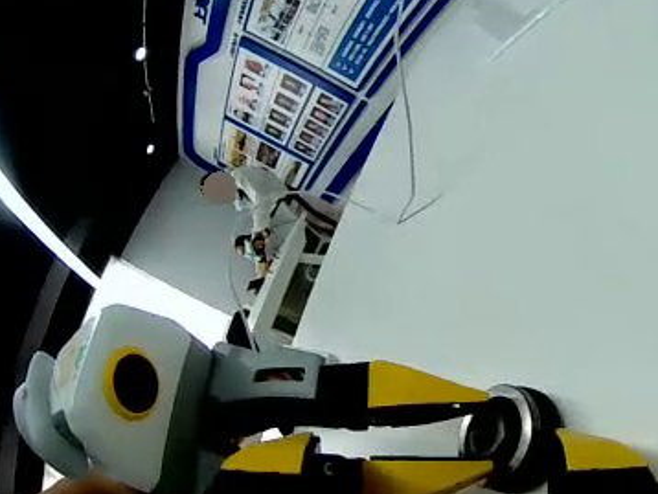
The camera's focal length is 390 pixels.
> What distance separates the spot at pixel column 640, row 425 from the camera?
Approx. 8.2 centimetres.
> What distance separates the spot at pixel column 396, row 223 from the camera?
Approx. 44.5 centimetres.
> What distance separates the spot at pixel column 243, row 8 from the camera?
Approx. 239.9 centimetres.
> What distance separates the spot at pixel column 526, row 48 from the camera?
Approx. 31.9 centimetres.
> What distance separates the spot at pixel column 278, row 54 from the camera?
Approx. 268.6 centimetres.
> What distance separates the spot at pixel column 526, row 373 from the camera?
Approx. 14.6 centimetres.
